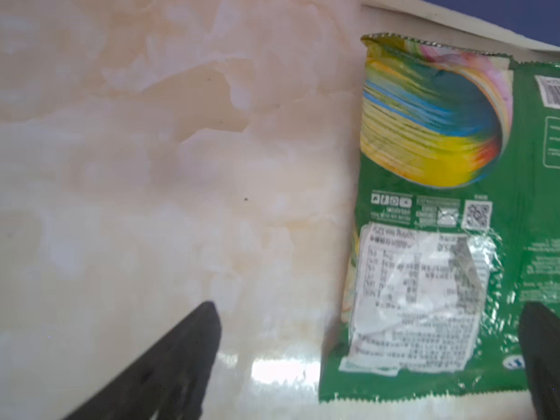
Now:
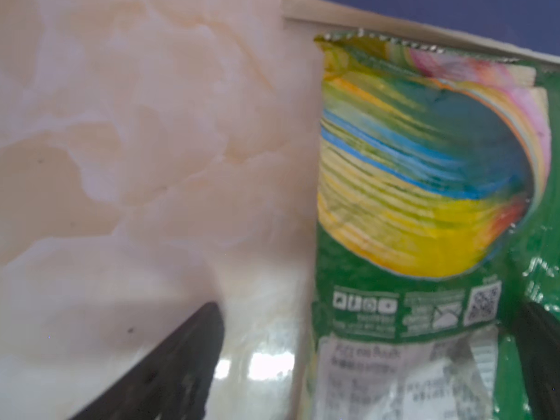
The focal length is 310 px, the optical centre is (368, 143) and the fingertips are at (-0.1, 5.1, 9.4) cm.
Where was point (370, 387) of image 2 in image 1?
[394, 256]
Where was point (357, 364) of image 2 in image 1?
[386, 240]
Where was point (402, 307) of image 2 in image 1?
[415, 204]
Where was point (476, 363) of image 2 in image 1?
[473, 261]
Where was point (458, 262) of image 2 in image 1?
[454, 178]
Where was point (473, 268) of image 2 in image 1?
[465, 185]
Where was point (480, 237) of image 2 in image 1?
[468, 163]
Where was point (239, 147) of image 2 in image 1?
[325, 85]
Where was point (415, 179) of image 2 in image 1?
[422, 122]
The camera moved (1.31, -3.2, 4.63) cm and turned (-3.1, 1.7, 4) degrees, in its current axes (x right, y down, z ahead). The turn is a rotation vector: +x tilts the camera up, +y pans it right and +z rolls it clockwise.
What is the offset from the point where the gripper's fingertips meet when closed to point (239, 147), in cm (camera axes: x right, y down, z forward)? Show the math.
In image 1: (325, 85)
Lens distortion: small
Without the rotation = (325, 85) rotated by (3.1, -1.7, -4) degrees = (310, 71)
Disparity in y = 71 - 147 = -76 px
Pixels from centre = 71 - 143 = -72 px
Depth = (focal length × move down - pixels from centre × move ahead) / disparity = (310 × (-3.2) - (-72) × 4.63) / (-76) = (-992 - (-333.36)) / (-76) = -658.64 / (-76) = 8.7 cm
Right of the camera = (x - centre x) × depth / focal length = (239 - 368) × 8.7 / 310 = -3.6 cm
Down from the camera = (y - centre y) × depth / focal length = (147 - 143) × 8.7 / 310 = 0.1 cm
From the fingertips = (right, down, depth) - fingertips = (-3.6, 0.1, 8.7) - (-0.1, 5.1, 9.4) = (-3.5, -5.0, -0.7) cm
Between the fingers? no
